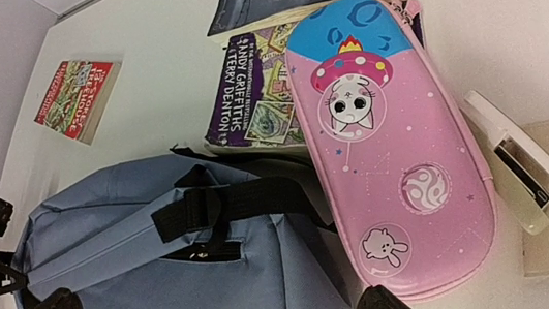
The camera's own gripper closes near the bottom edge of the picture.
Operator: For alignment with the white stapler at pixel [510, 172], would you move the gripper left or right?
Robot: right
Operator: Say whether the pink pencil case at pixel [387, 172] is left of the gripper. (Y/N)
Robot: N
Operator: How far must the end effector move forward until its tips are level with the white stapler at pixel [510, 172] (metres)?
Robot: 0.080 metres
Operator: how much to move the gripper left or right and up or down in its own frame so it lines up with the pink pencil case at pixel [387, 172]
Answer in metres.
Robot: right 0.098 metres, then down 0.025 metres
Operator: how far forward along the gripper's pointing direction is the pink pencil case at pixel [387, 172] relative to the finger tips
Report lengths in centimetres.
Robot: 10.7 centimetres
